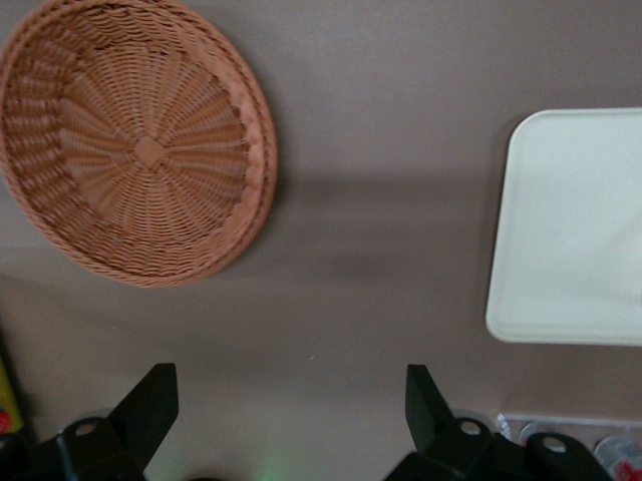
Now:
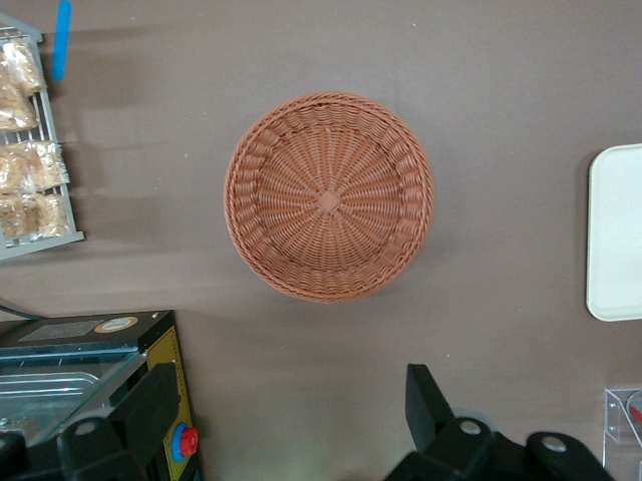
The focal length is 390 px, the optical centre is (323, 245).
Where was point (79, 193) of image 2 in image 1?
out of view
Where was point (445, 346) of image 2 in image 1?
[309, 347]
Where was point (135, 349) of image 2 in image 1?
out of view
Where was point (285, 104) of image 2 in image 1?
[56, 2]
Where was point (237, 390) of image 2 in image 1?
[68, 369]
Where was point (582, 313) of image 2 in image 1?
[481, 326]
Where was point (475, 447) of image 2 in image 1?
on the gripper
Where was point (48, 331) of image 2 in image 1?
out of view
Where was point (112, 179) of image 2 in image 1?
out of view
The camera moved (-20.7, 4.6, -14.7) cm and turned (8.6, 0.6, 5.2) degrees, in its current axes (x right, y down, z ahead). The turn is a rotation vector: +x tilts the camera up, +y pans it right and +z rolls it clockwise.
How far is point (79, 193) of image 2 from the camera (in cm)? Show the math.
In image 1: out of view, so can't triangulate
Depth ≈ 61.9 cm
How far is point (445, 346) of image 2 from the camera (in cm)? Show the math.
In image 1: (309, 347)
Lens distortion: small
Corrected for the turn = (309, 347) rotated by (-8.6, -0.6, -5.2) degrees = (317, 414)
Disparity in x = 317 - 445 = -128 px
Pixels from centre = 317 - 323 = -6 px
Depth = (focal length · move right - pixels from centre · move ahead) / disparity = (390 · (-20.7) - (-6) · (-14.7)) / (-128) = (-8073 - 88.2) / (-128) = -8161.2 / (-128) = 63.8 cm
